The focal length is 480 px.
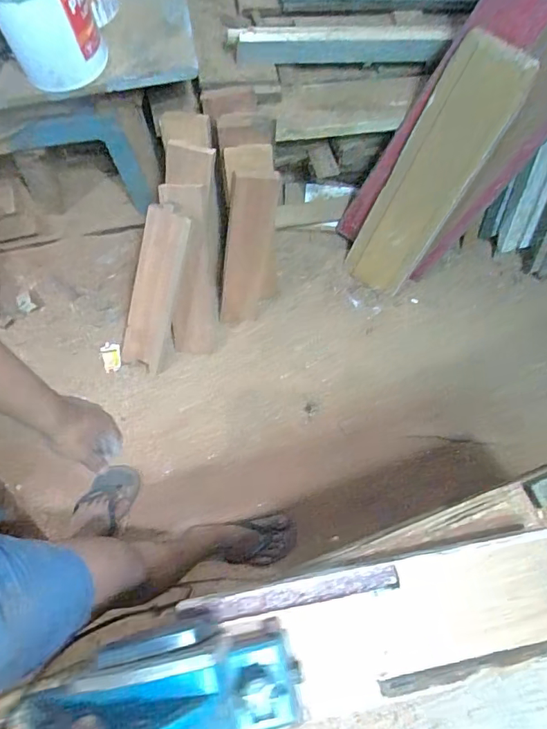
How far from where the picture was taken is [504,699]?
57.1 cm

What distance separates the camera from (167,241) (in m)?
1.155

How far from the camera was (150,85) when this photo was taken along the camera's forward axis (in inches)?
39.05

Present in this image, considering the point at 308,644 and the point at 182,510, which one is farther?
the point at 182,510

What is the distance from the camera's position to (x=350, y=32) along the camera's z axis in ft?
3.691

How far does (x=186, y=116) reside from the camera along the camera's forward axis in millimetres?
1087

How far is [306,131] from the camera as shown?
3.739 feet

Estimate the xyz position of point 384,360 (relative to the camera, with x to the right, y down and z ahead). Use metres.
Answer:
(0.313, -0.012, 1.358)

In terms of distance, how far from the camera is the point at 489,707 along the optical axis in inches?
22.34

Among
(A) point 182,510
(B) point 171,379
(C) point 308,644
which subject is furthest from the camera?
(B) point 171,379

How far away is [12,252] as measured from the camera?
1.375 metres

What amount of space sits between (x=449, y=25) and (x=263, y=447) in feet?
3.613

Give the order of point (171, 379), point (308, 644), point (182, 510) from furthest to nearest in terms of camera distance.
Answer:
point (171, 379) → point (182, 510) → point (308, 644)

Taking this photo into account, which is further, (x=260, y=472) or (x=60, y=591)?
(x=260, y=472)

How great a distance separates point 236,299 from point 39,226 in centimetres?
62.4

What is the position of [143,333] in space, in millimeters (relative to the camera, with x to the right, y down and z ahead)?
(-356, -86, 1302)

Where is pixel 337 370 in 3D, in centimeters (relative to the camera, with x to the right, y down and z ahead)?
(17.9, 1.7, 135.1)

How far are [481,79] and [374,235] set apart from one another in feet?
1.389

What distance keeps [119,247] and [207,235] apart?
0.368 meters

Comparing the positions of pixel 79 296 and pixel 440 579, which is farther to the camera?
pixel 79 296

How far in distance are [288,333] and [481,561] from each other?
895 millimetres

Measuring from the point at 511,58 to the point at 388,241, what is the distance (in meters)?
0.466

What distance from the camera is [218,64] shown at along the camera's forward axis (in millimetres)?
1109
